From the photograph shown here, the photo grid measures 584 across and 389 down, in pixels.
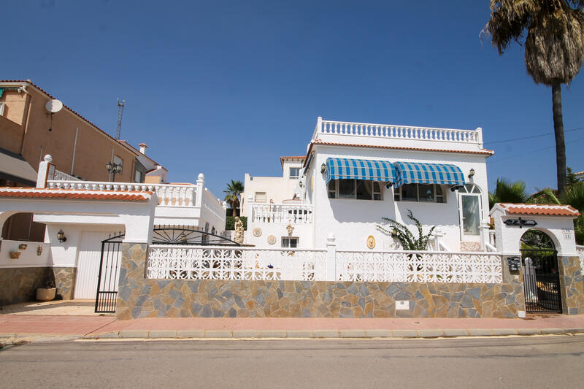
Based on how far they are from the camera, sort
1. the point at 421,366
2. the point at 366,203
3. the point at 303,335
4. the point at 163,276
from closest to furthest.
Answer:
the point at 421,366
the point at 303,335
the point at 163,276
the point at 366,203

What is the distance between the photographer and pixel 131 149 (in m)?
26.6

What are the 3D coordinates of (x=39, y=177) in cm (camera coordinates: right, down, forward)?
(-936, -62, 1284)

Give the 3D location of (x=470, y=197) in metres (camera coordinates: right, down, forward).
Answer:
(8.70, 0.14, 16.86)

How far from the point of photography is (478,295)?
1006 centimetres

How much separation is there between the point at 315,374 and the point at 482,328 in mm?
5650

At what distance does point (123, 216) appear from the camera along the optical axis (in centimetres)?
967

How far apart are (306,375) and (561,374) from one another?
421cm

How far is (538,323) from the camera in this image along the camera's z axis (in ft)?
31.1

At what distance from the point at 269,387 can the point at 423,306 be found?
21.1 feet

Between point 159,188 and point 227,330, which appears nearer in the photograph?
point 227,330

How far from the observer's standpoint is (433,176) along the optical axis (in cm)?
1554

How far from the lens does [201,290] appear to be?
946cm

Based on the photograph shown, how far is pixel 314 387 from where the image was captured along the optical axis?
195 inches

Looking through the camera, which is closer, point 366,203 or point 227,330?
point 227,330

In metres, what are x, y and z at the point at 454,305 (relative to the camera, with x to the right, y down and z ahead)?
(4.67, 3.19, 9.95)

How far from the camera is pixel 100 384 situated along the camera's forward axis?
16.4ft

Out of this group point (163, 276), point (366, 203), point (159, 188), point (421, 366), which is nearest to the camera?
point (421, 366)

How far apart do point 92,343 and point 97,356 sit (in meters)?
1.22

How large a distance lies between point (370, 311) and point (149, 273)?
6.29m

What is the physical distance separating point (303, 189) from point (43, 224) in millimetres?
14068

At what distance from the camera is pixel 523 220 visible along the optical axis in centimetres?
1068

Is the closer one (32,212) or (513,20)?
(32,212)
